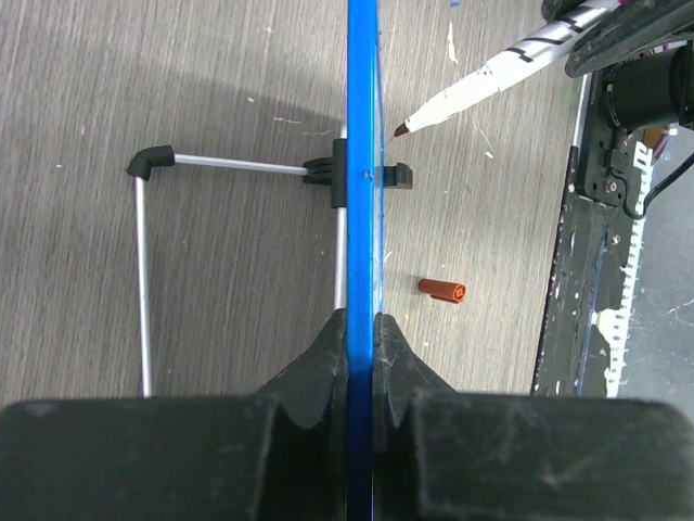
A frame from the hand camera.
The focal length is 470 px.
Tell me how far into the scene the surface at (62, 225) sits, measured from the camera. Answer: Approximately 9.5 inches.
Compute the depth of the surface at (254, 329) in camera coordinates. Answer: I'd say 11.5 inches.
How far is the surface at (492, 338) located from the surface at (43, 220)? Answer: Looks like 12.7 inches.
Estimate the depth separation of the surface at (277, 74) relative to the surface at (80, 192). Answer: The surface at (277, 74) sits 1.7 inches further back.
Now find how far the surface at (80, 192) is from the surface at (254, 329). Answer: That's roughly 4.7 inches.
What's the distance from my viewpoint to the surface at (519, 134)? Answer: About 15.2 inches.
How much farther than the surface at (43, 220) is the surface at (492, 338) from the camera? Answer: Around 5.9 inches, I think.
